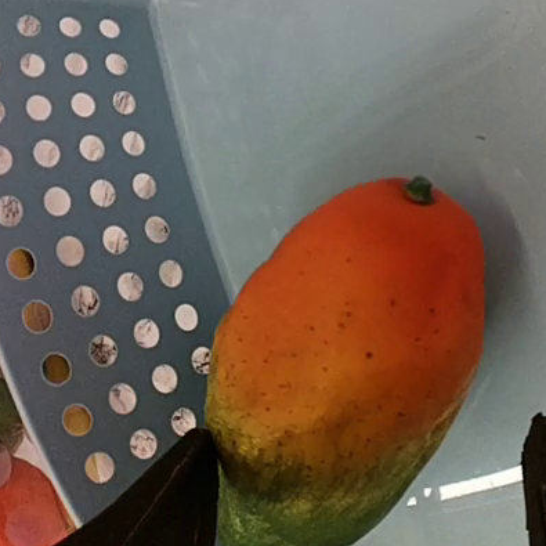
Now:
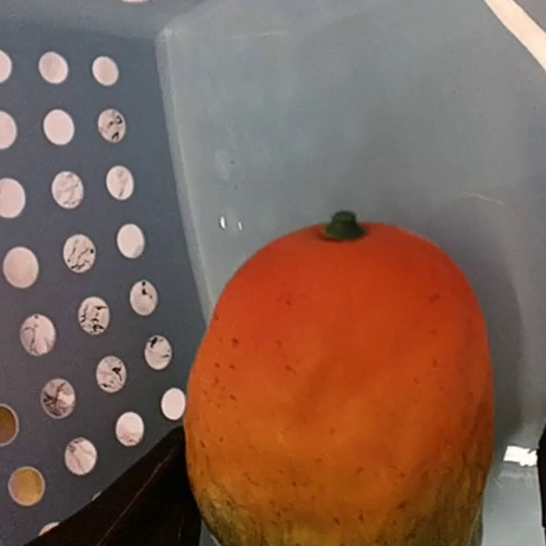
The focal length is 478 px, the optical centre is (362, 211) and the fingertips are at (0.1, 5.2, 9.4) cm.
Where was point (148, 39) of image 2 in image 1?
[142, 6]
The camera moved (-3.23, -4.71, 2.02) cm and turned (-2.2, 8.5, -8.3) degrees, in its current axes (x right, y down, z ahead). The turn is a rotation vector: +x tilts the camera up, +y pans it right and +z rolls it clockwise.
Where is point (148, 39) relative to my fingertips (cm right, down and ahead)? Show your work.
Same point in image 1: (142, 6)
Lens distortion: too large to triangulate
Depth ≈ 11.9 cm
Right of the camera ≈ -6.0 cm
Down from the camera ≈ -4.8 cm
From the fingertips = (right, down, depth) - fingertips = (-6.0, -4.8, 11.9) - (0.1, 5.2, 9.4) = (-6.1, -10.0, 2.5) cm
Between the fingers? no
